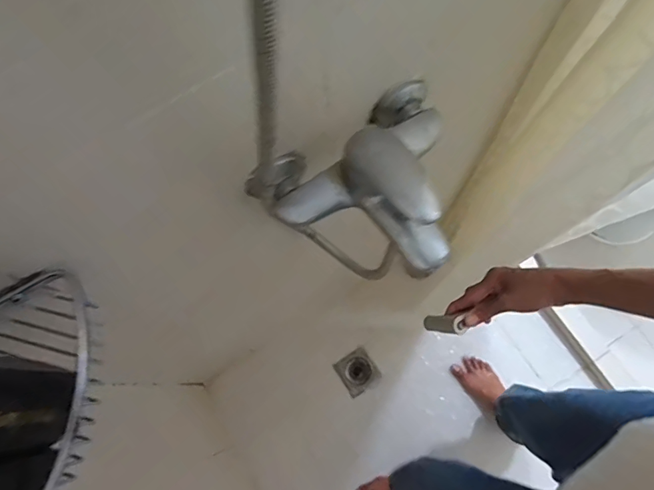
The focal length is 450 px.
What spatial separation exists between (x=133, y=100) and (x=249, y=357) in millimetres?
665

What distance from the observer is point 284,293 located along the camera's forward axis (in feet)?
3.912

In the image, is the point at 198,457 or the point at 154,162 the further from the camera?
the point at 154,162

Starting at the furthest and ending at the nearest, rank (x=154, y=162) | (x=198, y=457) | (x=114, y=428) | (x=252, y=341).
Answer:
(x=252, y=341) > (x=154, y=162) > (x=198, y=457) > (x=114, y=428)

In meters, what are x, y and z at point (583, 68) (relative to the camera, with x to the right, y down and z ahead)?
(0.295, -0.203, 0.521)

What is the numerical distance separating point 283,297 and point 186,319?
0.811 ft

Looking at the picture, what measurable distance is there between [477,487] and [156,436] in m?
0.612

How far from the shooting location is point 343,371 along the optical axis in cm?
120.9

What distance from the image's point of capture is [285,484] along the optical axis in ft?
3.613

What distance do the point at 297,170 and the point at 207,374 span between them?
796mm

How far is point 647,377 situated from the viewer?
1108 millimetres

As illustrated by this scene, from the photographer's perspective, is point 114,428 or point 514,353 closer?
point 114,428

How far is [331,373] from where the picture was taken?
1206 millimetres

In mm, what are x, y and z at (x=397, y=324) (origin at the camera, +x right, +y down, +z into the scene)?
(188, 213, 1210)

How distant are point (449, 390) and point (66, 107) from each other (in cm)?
111.9

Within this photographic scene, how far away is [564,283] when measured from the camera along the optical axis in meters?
0.479

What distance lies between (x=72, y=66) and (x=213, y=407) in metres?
0.811

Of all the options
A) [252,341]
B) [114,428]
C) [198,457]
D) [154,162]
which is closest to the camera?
[114,428]

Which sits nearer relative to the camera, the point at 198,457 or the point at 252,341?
the point at 198,457

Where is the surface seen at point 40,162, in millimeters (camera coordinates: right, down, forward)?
(-595, -171, 943)

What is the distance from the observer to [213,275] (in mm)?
1140

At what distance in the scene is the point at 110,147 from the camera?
100.2cm

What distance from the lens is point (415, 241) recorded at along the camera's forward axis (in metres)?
0.421
